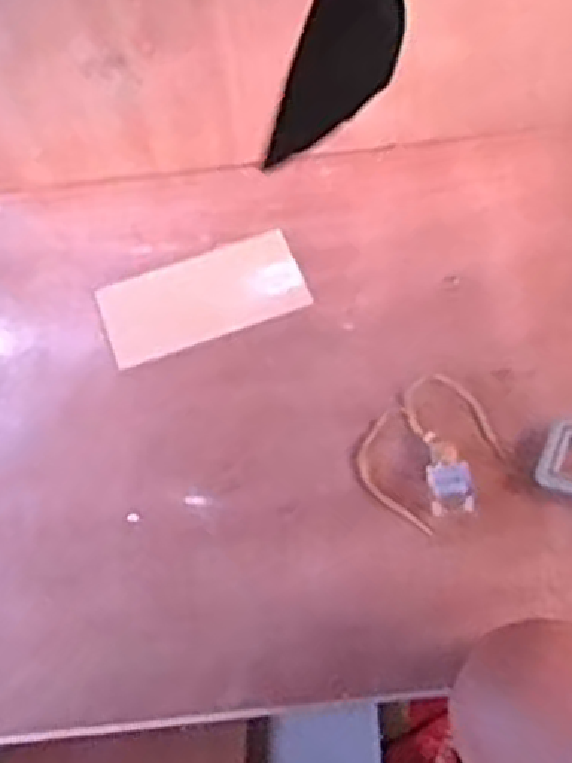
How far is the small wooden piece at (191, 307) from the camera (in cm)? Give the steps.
Edges: (105, 331), (299, 265)
True size ≈ 18.5 cm
Size in the image = √((299 - 105)² + (331 - 265)²) = 205 px
Focal length ≈ 1070 px
Distance from the camera = focal length · true size / size in the image = 1070 · 18.5 / 205 = 96.6 cm
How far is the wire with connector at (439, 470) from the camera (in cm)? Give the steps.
Edges: (476, 398), (376, 500)
True size ≈ 11.4 cm
Size in the image = √((476 - 376)² + (500 - 398)²) = 143 px
Distance from the camera = focal length · true size / size in the image = 1070 · 11.4 / 143 = 85.3 cm
